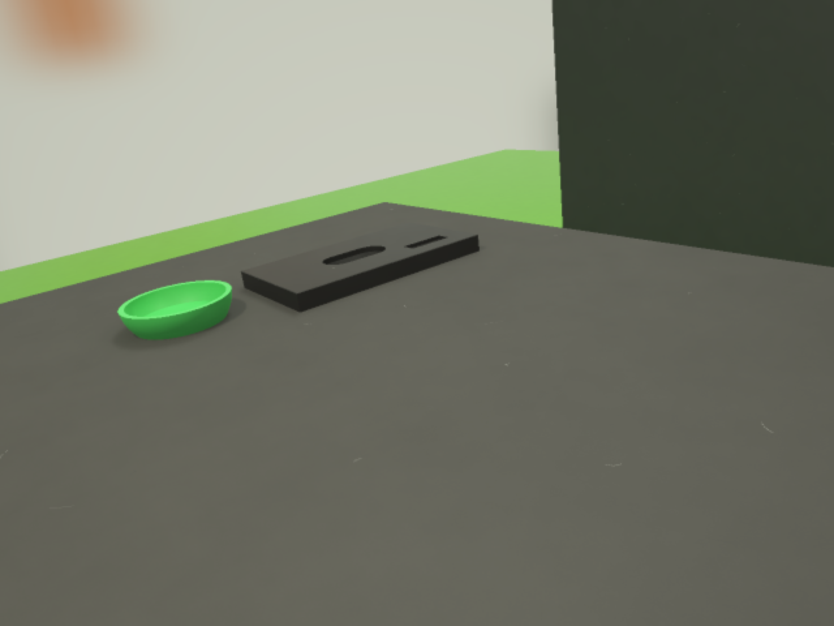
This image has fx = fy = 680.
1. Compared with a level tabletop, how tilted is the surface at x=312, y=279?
approx. 0 degrees
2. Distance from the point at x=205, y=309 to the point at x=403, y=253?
approx. 16.3 cm
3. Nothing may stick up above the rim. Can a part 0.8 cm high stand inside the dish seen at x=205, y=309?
yes
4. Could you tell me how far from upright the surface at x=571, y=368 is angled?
approx. 90 degrees
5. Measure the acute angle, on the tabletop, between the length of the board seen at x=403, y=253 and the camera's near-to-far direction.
approx. 55 degrees
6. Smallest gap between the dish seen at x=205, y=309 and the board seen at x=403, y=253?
approx. 2.6 cm
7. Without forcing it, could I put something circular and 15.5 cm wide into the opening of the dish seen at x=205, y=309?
no
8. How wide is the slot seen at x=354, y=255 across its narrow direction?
approx. 2.9 cm
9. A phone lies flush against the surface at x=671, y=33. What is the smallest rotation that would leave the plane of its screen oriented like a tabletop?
approx. 90 degrees
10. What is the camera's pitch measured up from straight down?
approx. 70 degrees
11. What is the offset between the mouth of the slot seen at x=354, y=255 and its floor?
approx. 0.5 cm
